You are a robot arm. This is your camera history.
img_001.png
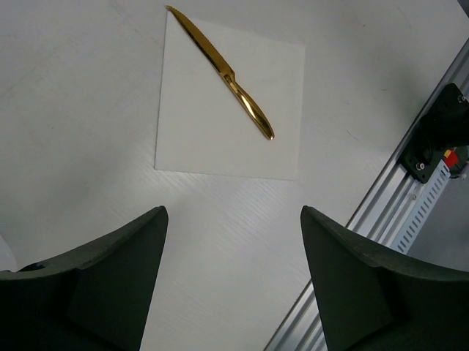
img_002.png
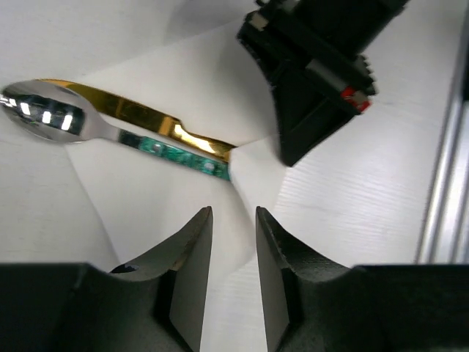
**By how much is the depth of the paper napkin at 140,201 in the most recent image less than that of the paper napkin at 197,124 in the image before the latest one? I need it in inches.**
5.2 in.

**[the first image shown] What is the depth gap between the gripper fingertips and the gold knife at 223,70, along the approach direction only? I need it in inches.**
10.6 in.

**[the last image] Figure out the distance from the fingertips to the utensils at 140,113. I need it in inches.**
5.2 in.

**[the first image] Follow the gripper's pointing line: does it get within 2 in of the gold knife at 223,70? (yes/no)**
No.

